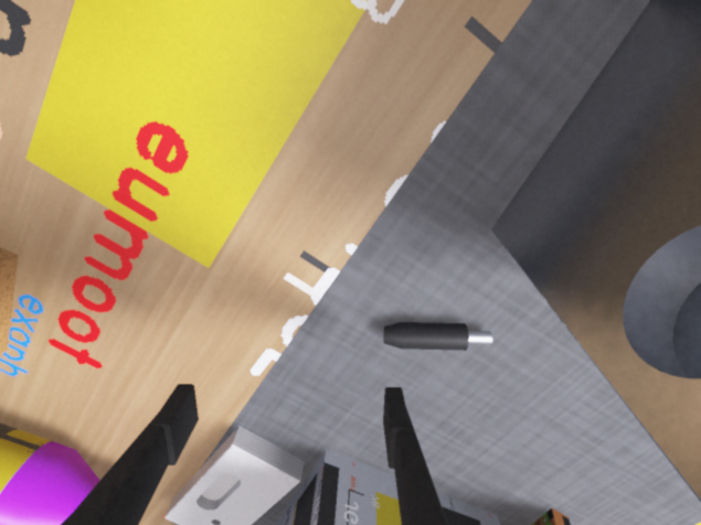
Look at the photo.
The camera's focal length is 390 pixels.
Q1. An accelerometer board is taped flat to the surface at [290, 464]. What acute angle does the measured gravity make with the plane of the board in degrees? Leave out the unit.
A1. 0

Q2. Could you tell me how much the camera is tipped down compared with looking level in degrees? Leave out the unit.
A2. 64

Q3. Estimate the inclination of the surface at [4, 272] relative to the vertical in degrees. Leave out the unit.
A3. 0

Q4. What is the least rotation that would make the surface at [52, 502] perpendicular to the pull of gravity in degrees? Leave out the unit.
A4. 68

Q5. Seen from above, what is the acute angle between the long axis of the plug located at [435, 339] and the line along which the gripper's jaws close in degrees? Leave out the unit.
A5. 2

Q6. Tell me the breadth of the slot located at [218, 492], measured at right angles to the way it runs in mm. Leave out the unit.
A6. 12

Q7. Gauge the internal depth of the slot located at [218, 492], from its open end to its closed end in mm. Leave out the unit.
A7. 6

